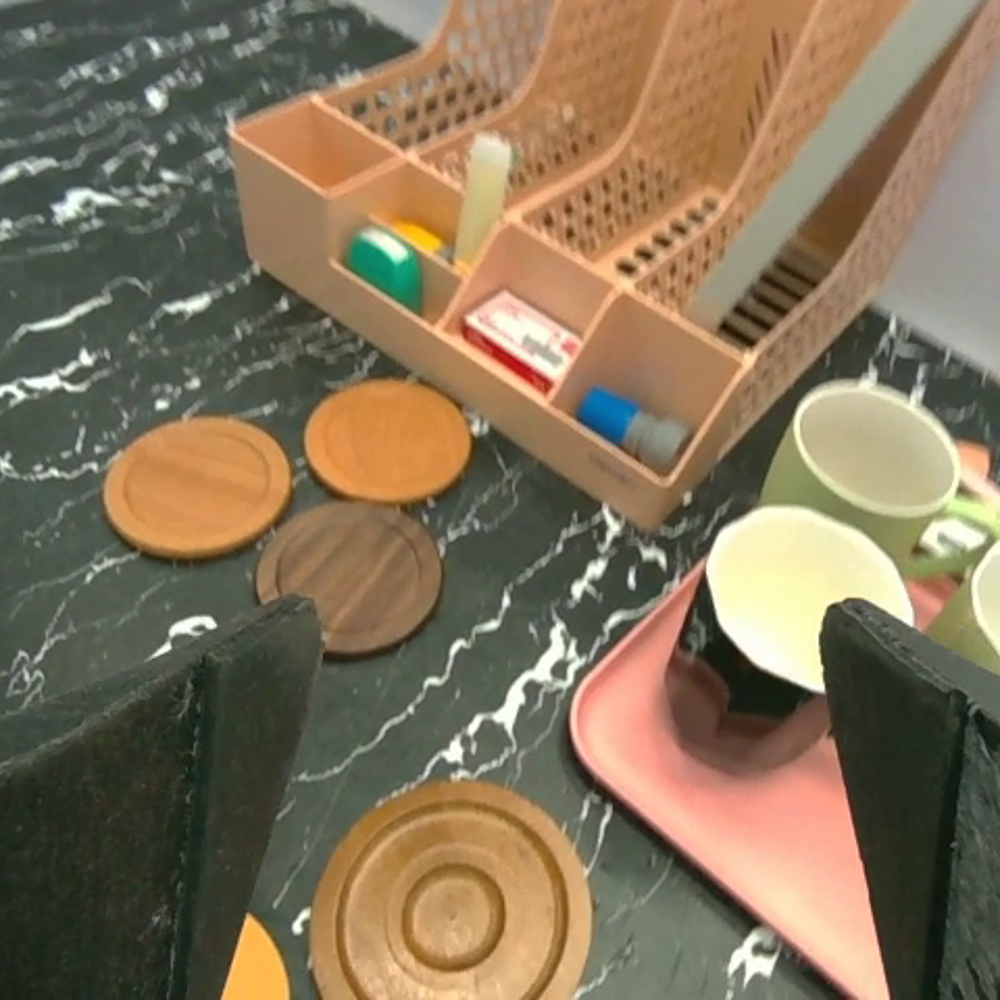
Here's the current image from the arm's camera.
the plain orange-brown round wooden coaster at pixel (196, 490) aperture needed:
0.089 meters
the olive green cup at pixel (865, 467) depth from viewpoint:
0.451 meters
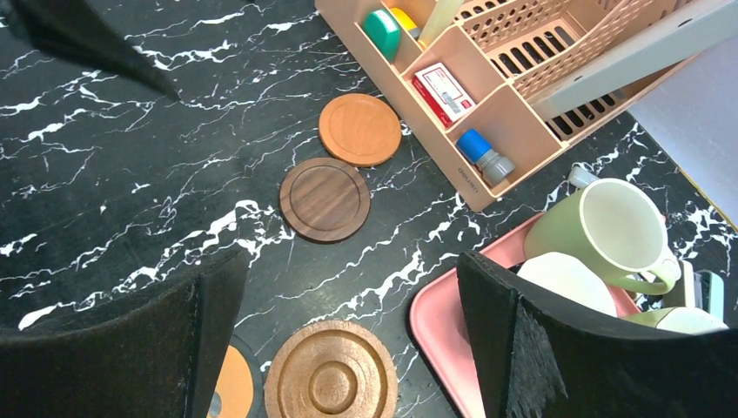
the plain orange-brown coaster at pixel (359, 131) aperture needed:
0.090 meters
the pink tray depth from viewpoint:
0.353 meters
